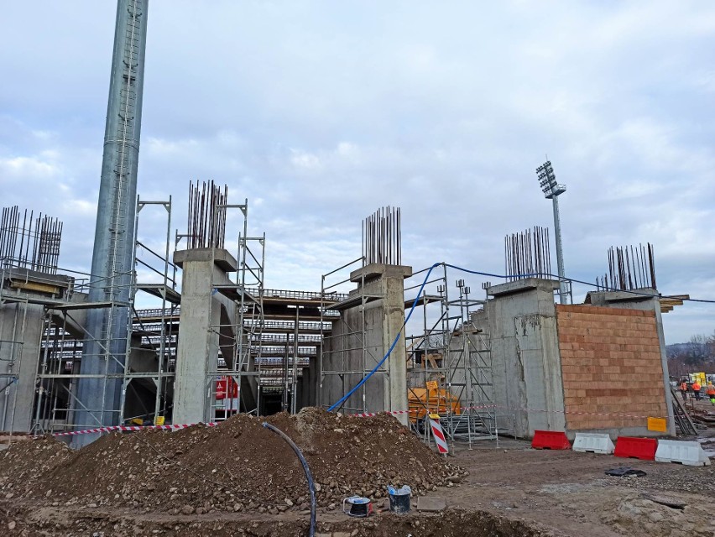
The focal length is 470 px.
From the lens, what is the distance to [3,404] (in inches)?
542

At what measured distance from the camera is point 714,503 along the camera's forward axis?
839cm

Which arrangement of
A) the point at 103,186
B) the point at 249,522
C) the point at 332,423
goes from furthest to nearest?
1. the point at 103,186
2. the point at 332,423
3. the point at 249,522

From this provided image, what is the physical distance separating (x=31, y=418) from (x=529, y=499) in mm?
14047

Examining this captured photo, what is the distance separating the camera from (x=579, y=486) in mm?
9977

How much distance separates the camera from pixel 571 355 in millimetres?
16656

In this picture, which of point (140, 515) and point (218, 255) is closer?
point (140, 515)

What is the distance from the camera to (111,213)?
15172mm

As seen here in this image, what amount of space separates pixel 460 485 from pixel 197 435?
18.6 feet

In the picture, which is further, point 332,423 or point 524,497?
point 332,423

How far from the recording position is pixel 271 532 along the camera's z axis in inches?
283

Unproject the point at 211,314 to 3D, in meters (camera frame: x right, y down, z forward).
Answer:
(-4.08, 1.27, 13.21)

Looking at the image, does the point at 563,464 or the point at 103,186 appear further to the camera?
the point at 103,186

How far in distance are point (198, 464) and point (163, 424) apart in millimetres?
4241

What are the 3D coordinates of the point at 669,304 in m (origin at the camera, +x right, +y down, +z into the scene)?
(13.44, 1.54, 20.45)

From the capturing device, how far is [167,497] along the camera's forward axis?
830 centimetres

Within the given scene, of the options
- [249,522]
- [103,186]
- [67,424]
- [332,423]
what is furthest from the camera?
[103,186]

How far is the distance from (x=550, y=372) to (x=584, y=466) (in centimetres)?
459

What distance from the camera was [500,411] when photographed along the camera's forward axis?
18.0 m

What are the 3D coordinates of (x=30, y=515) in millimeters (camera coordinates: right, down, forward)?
(-5485, 4147, 7961)

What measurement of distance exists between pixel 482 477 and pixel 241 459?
5435mm

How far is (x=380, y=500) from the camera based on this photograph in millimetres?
8648

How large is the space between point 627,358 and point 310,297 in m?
12.4
